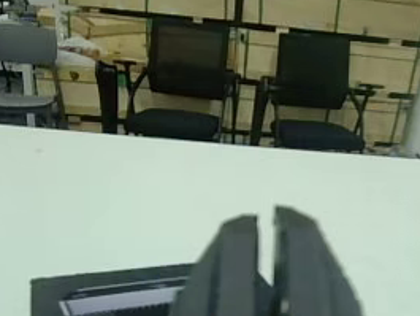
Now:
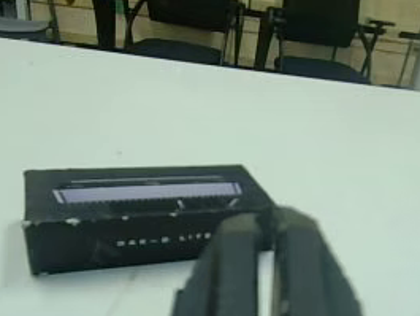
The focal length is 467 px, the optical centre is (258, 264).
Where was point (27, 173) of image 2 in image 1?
[34, 282]
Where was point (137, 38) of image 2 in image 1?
[138, 109]
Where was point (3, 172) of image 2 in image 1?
[9, 272]
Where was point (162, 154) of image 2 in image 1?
[166, 243]
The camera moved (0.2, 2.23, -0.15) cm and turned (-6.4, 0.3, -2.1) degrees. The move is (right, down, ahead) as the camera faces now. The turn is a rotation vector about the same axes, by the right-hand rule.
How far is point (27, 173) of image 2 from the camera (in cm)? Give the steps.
In image 1: (34, 282)
Lens distortion: small
Without the rotation = (34, 282) rotated by (6.4, -0.3, 2.1) degrees = (31, 221)
Disparity in y = 221 - 173 = 48 px
Pixels from centre = 221 - 264 = -43 px
Depth = (focal length * move down - pixels from centre * move ahead) / disparity = (467 * 2.23 - (-43) * (-0.15)) / 48 = (1041.41 - 6.45) / 48 = 1034.96 / 48 = 21.6 cm
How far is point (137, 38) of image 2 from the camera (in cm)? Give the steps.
In image 1: (138, 109)
Lens distortion: small
Without the rotation = (138, 109) rotated by (6.4, -0.3, 2.1) degrees = (137, 44)
Disparity in y = 44 - 38 = 6 px, too small to triangulate
Depth ~ 227.1 cm
